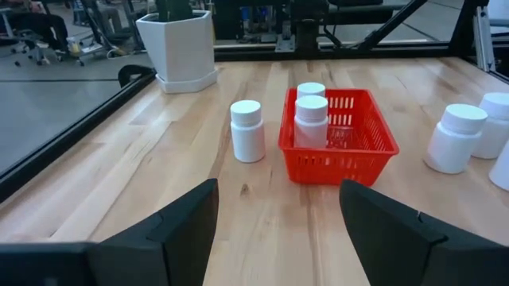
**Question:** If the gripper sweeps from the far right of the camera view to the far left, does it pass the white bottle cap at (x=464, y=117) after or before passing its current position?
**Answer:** before

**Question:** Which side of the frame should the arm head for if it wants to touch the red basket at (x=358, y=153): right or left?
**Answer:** right

